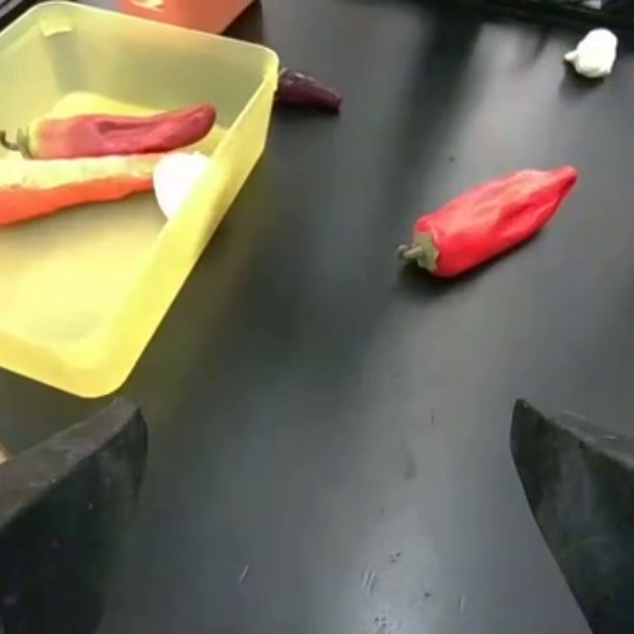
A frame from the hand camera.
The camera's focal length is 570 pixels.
Q1. Without touching the camera, which way should the carrot seen at (57, 184) be moved sideways so that it's centred horizontally in the frame?
A) right B) left
A1. A

Q2. Would the red chili seen at (110, 131) need to move right to be level horizontally with the gripper, the gripper staying put?
A) No B) Yes
A2. B

Q3. Which vertical direction in image space increases the gripper's clearance from the carrot seen at (57, 184)?
A) up B) down
A3. B

